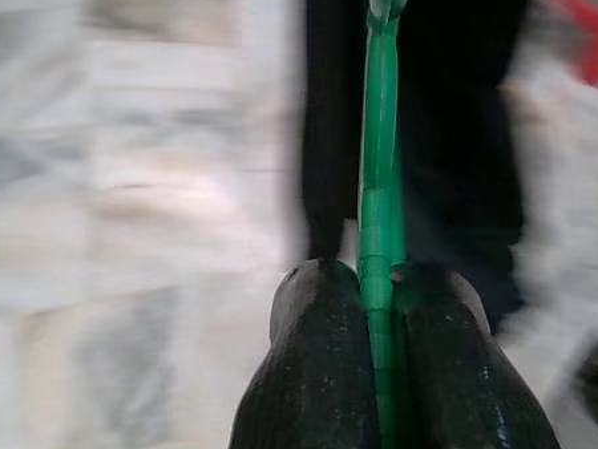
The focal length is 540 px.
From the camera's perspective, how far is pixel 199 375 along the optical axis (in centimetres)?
86.2

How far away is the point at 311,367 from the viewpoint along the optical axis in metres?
0.061

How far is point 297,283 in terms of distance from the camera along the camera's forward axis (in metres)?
0.083

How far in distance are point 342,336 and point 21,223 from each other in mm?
1026

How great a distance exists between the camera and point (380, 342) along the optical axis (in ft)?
0.251

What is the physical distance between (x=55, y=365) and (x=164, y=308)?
189 millimetres

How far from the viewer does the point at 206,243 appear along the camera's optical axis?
0.949 m

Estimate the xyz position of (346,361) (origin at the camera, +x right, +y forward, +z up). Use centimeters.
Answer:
(0.6, 6.2, -1.6)

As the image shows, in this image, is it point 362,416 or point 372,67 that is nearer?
point 362,416

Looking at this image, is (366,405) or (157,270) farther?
(157,270)

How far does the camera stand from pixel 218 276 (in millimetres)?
925

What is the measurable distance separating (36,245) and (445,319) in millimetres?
1000

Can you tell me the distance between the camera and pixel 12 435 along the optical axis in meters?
0.838

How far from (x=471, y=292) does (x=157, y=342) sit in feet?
2.833

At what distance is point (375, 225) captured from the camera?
0.317 feet

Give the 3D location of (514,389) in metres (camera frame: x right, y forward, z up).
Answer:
(0.025, 0.059, -0.019)

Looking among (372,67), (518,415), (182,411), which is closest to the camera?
(518,415)

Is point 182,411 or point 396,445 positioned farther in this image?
point 182,411

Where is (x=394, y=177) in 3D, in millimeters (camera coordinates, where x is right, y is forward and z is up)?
(20, 110, 10)

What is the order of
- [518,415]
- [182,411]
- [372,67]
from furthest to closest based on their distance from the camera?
1. [182,411]
2. [372,67]
3. [518,415]

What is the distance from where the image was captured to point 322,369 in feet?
0.198

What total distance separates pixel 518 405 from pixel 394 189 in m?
0.053
